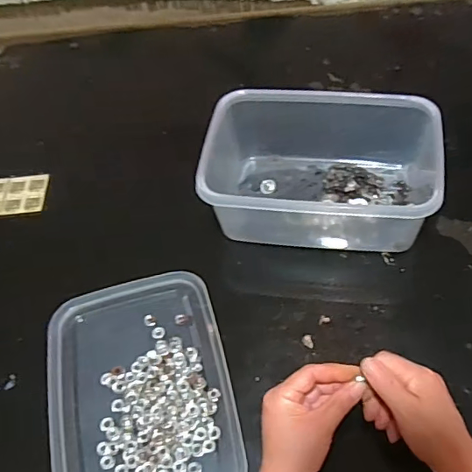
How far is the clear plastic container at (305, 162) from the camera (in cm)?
55.4
